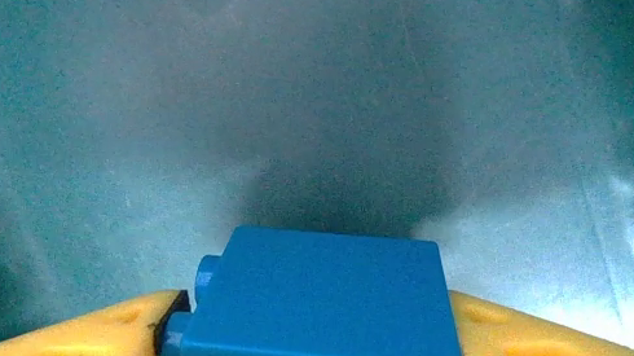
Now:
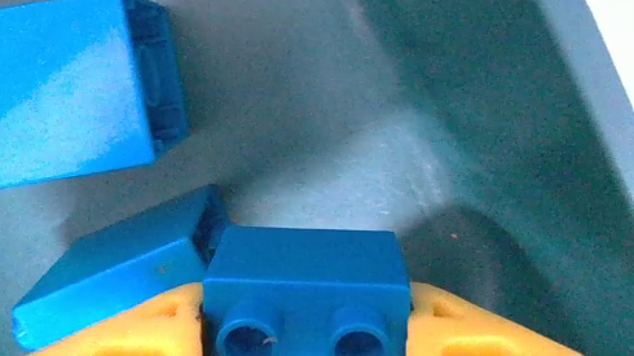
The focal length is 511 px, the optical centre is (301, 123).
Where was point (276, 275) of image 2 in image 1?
moved
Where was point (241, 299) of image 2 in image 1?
moved
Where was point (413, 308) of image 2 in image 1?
on the gripper
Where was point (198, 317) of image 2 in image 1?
on the gripper
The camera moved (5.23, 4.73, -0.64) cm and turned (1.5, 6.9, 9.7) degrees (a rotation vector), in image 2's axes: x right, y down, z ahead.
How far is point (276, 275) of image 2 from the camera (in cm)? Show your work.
Same point in image 1: it moved, so can't triangulate
Depth ≈ 7.8 cm
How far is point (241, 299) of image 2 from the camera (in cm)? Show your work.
Same point in image 1: it moved, so can't triangulate
Depth ≈ 7.9 cm
